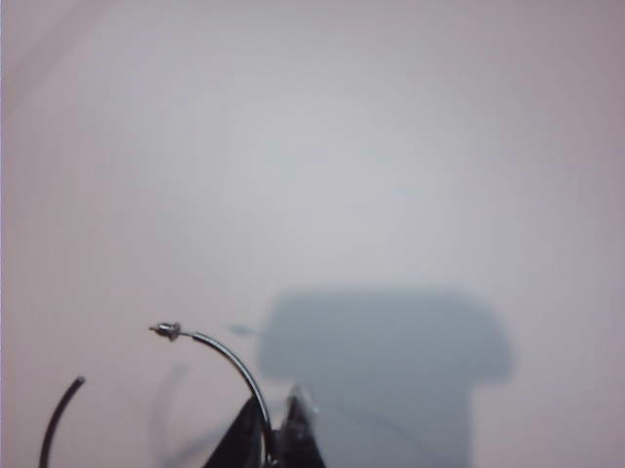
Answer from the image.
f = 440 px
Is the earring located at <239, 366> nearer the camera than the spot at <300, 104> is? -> yes
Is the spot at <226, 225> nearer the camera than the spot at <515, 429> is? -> no
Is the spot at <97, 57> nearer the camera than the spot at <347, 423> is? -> no
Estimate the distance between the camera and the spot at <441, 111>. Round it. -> 6 inches
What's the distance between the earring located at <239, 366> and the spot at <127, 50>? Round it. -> 5 inches
